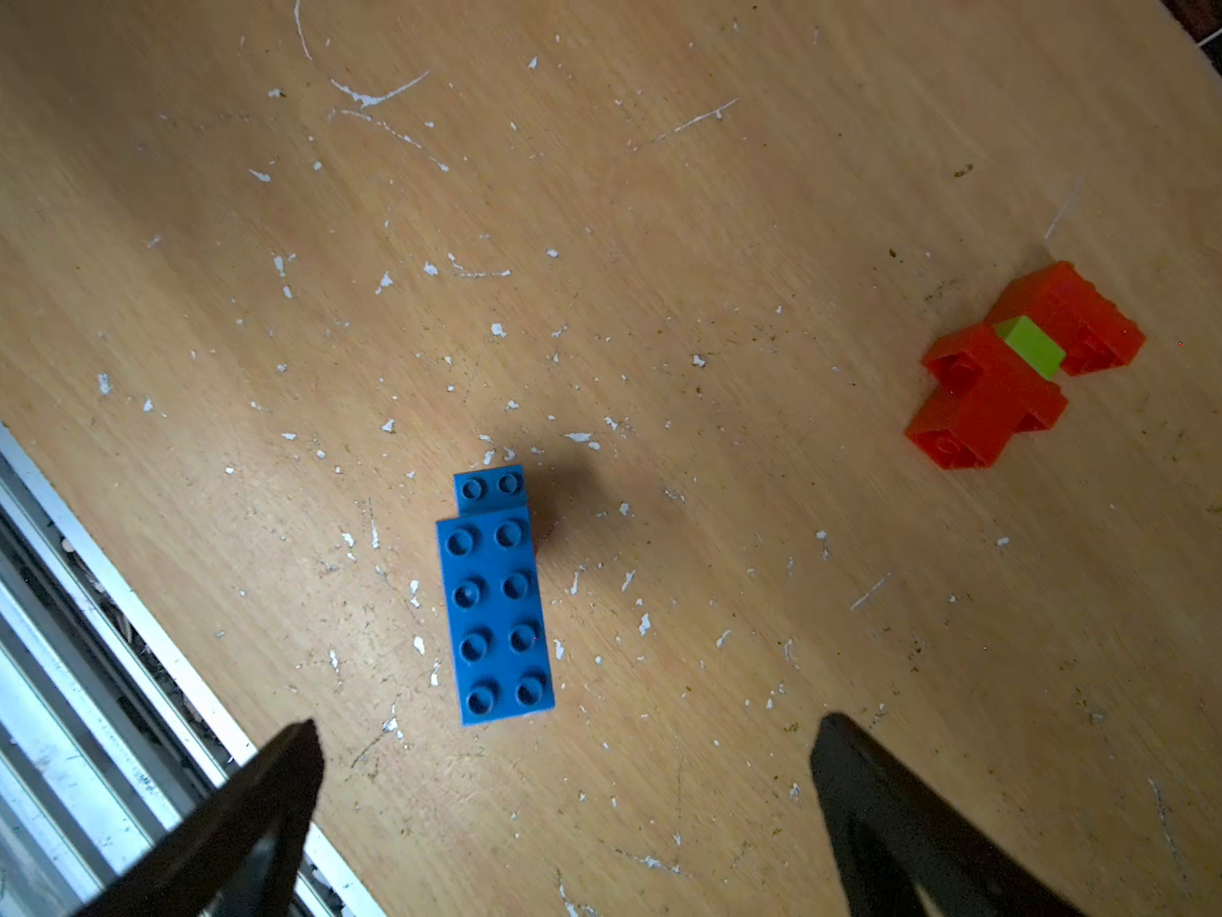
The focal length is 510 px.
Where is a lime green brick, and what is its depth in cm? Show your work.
Location: (1020, 332)
Endpoints: (1005, 319), (1058, 367)
Size in pixels = sqrt((1058 - 1005)**2 + (367 - 319)**2) = 72 px
Real size ~ 3.6 cm
Distance = focal length * real size / size in pixels = 510 * 3.6 / 72 = 25.5 cm
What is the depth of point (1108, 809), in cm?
29.7
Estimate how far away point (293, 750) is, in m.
0.090
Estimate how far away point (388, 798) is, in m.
0.273
